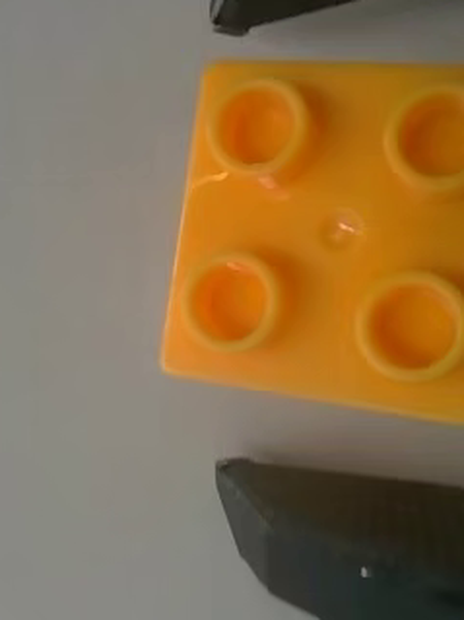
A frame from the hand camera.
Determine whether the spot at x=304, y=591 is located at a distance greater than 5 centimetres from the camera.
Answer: yes
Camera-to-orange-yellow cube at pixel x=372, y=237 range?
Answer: approximately 7.9 centimetres
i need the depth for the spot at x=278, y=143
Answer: approximately 8.4 centimetres
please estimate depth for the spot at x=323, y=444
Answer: approximately 10.2 centimetres
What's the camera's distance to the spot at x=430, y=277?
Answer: approximately 7.5 centimetres
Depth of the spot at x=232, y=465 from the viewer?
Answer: approximately 10.0 centimetres
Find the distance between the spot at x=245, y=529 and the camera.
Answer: approximately 9.1 centimetres
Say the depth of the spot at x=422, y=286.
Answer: approximately 7.5 centimetres
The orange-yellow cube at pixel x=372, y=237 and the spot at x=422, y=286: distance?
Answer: approximately 0.7 centimetres
